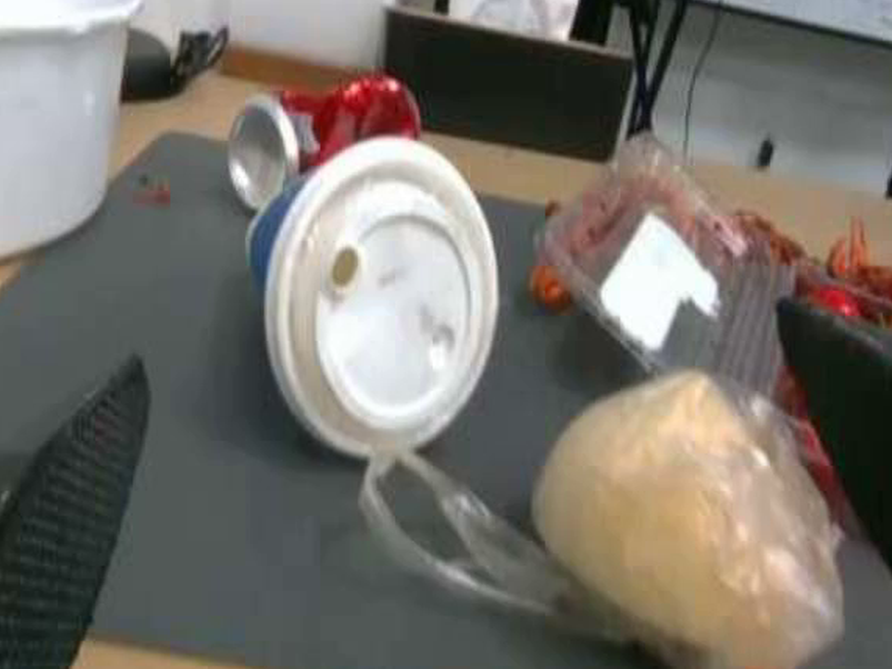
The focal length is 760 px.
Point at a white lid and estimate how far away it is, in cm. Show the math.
Position in the image: (381, 283)
Endpoints: (266, 296), (497, 296)
Apparent span = 497 - 266 = 231 px
Physical span ≈ 8.7 cm
Depth = focal length * physical span / apparent span = 760 * 8.7 / 231 = 28.6 cm
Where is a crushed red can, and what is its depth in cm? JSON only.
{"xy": [294, 132], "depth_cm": 44.1}
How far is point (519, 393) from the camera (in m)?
0.35
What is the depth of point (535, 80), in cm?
68.9
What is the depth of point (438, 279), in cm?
27.5
